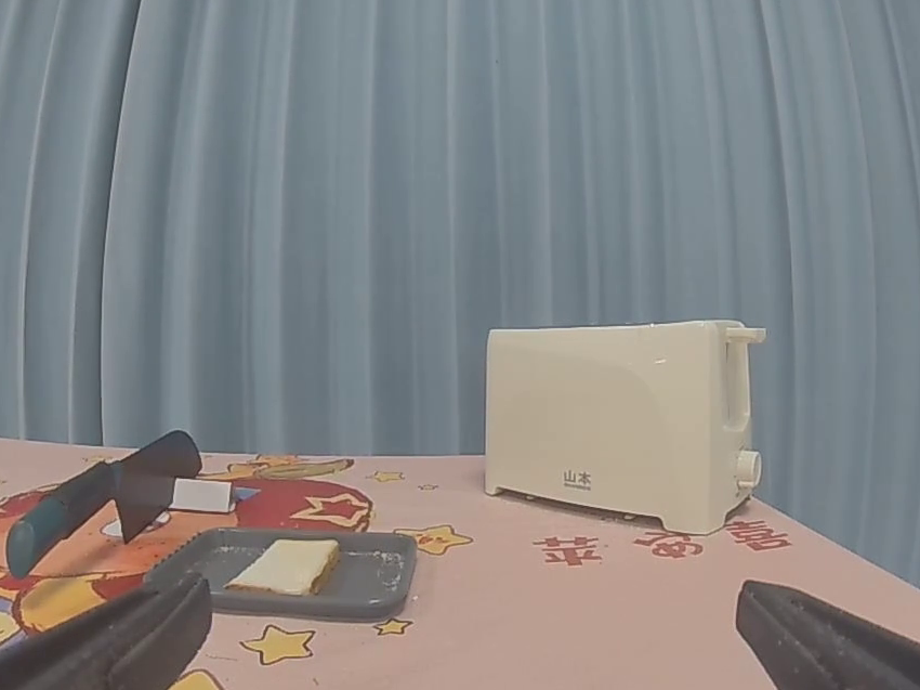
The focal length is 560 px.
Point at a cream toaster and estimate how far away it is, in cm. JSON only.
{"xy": [633, 417], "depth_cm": 42.6}
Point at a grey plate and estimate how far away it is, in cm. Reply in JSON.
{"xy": [373, 573], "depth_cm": 33.8}
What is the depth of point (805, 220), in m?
1.235
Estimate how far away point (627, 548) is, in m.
0.376
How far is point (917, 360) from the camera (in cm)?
121.3
